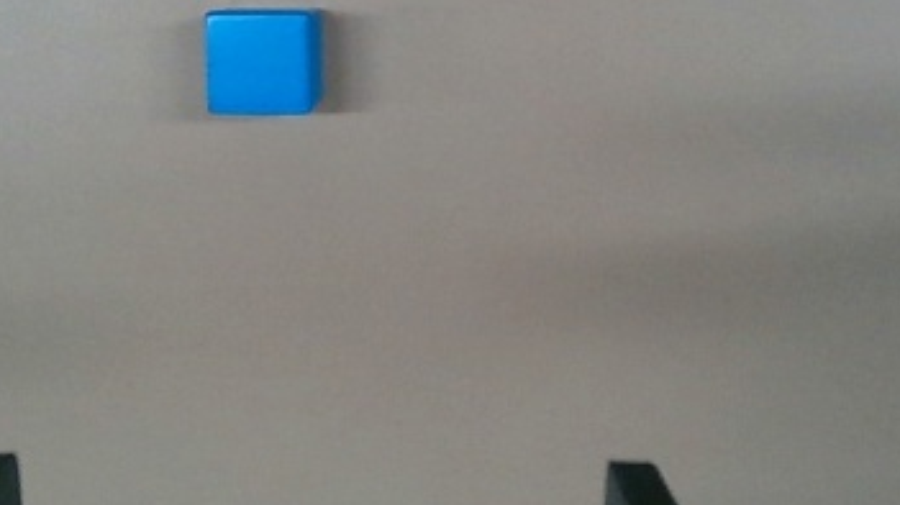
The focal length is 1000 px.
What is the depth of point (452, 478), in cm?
54.4
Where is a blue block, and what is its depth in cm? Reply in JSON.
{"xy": [265, 55], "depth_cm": 46.4}
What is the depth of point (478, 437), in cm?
54.0
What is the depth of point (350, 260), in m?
0.529
